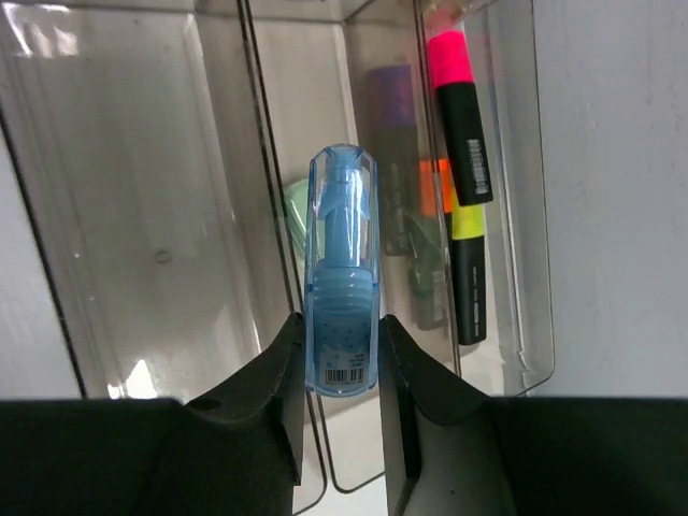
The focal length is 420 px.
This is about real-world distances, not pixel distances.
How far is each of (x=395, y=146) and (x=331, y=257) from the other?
0.12 m

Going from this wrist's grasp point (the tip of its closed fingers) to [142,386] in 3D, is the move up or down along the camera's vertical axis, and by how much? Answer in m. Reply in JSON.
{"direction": "down", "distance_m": 0.036}

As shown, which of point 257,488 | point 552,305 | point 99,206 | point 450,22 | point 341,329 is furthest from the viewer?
point 552,305

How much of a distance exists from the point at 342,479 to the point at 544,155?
27.6 centimetres

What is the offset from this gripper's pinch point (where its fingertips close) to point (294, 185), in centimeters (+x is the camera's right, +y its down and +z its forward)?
(-2.7, -6.2, 7.1)

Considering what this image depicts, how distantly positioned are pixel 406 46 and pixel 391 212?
0.280 ft

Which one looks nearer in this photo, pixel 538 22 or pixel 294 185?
pixel 294 185

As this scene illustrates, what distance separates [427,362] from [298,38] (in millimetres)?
190

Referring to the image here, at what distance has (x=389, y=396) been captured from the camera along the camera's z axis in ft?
0.33

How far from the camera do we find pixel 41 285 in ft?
0.57

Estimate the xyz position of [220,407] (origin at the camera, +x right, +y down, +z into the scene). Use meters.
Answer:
(-0.022, 0.024, 0.071)

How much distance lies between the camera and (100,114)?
17.8 cm

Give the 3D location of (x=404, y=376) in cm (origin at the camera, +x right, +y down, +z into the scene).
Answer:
(1.1, 2.4, 8.9)

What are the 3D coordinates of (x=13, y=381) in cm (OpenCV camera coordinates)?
(-14.0, 4.9, 17.3)

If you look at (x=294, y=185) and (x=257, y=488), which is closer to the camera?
(x=257, y=488)

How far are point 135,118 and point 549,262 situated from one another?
31.2 cm

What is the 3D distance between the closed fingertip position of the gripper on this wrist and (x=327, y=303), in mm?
22

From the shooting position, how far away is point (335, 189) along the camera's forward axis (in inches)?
5.27

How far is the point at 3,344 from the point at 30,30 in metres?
0.12

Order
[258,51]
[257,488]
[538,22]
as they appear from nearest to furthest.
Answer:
[257,488]
[258,51]
[538,22]

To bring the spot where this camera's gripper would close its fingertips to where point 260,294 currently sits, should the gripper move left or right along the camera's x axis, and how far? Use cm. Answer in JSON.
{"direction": "left", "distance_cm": 4.5}

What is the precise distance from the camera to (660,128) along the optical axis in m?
0.26

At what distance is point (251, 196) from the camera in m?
0.21

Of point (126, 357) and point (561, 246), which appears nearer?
point (126, 357)

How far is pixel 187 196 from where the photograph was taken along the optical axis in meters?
0.20

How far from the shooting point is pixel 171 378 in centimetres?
20.3

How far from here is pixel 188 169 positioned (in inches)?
7.79
